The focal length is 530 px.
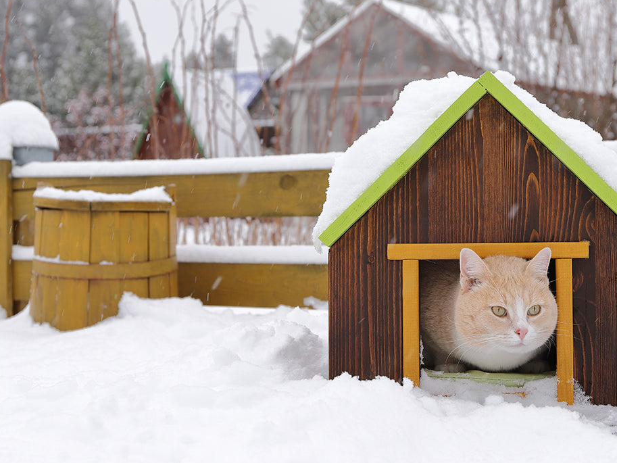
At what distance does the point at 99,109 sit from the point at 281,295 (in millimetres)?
2864

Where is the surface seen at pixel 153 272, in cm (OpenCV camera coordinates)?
(-81, 21, 284)

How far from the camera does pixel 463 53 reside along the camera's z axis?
4954mm

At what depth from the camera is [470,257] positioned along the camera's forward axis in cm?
170

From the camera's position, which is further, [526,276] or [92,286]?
[92,286]

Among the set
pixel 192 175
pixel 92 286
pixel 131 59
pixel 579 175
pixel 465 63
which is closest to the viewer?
pixel 579 175

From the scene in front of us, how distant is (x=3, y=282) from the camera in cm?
353

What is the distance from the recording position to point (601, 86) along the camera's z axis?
15.9ft

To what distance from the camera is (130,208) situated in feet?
9.06

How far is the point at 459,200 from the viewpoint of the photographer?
1751mm

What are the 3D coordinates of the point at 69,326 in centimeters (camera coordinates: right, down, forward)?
(-120, 48, 280)

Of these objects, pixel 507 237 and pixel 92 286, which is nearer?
pixel 507 237

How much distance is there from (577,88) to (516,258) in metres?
3.73

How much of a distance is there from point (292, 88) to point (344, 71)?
4.23ft

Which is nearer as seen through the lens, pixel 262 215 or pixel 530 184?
pixel 530 184

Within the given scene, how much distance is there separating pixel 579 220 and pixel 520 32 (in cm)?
375

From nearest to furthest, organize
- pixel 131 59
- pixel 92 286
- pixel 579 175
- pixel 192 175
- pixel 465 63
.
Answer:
pixel 579 175
pixel 92 286
pixel 192 175
pixel 465 63
pixel 131 59

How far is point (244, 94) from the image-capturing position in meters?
14.0

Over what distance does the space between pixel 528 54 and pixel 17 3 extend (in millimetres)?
22913

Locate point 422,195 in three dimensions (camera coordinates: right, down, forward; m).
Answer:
(0.38, -0.12, 1.77)

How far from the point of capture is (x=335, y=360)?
1829 mm

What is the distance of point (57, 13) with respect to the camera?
33892mm

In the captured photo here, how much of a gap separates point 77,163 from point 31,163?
1.16 ft
